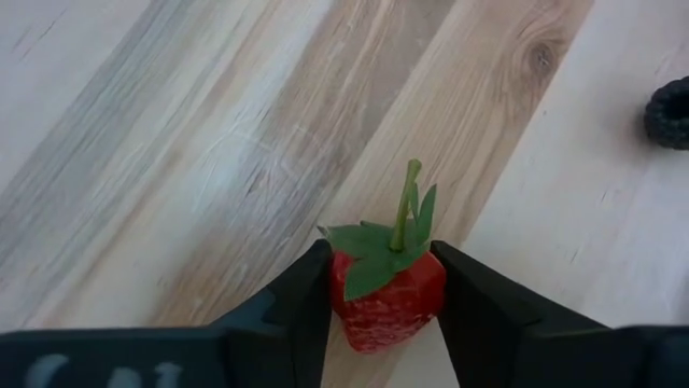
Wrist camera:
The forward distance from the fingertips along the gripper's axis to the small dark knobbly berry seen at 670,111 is 0.8 inches.
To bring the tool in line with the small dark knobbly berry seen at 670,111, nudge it right.
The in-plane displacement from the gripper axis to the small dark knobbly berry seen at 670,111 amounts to 3.7 inches right and 1.7 inches up.
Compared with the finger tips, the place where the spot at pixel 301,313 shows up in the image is lower.
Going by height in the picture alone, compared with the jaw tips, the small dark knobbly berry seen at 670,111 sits higher.
